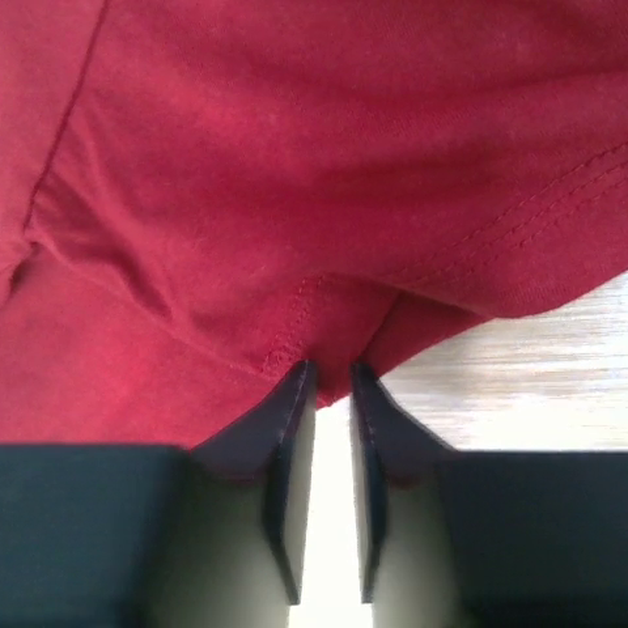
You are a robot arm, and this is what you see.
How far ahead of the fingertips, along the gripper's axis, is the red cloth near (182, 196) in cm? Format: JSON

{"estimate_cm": 3.9}

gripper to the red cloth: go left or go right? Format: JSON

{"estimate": "left"}

